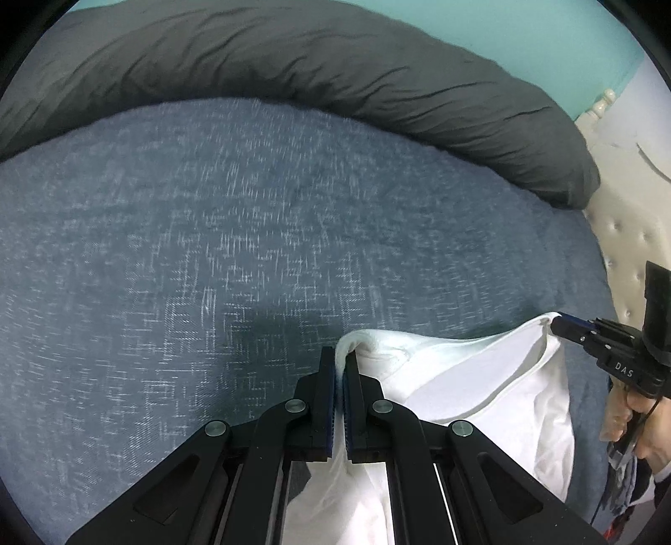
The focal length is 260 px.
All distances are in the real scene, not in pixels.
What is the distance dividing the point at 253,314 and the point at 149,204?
149mm

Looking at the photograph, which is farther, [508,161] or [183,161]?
[508,161]

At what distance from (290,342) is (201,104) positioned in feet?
1.122

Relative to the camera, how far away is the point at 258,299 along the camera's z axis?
190 mm

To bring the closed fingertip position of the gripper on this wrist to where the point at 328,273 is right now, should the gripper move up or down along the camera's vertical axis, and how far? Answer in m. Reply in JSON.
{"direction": "up", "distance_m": 0.043}

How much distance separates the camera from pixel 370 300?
0.733ft

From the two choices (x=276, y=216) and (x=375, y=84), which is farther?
(x=375, y=84)

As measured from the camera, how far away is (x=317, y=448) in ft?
0.212

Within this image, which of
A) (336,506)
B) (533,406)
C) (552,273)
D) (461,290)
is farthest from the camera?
(552,273)

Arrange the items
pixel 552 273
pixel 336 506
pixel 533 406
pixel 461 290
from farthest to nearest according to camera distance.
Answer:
1. pixel 552 273
2. pixel 461 290
3. pixel 533 406
4. pixel 336 506

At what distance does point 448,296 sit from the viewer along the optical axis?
0.846ft

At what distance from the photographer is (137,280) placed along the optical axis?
0.526ft

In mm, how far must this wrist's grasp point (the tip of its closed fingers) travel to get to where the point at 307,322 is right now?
69

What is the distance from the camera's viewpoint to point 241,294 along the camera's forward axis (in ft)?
0.616

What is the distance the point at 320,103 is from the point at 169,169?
0.775ft

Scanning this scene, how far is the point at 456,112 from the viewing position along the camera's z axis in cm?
35.2

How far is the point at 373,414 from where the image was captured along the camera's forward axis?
74mm

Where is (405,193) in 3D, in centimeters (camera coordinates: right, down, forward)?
(8.8, -11.4, 31.0)

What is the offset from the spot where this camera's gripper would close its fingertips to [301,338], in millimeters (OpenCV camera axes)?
(-26, 7, 58)

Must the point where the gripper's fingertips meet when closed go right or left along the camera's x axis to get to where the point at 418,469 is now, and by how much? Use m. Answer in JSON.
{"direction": "right", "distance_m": 0.021}

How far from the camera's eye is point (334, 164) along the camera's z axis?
28.8 centimetres

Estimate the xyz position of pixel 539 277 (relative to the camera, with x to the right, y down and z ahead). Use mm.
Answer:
(356, -10, 354)

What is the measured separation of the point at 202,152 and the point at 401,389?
11.55 inches

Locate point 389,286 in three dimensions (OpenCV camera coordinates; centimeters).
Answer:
(5.0, 0.4, 23.7)

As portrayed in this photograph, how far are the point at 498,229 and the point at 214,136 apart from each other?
1.432 feet

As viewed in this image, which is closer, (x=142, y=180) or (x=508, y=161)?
(x=142, y=180)

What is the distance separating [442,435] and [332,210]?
0.741ft
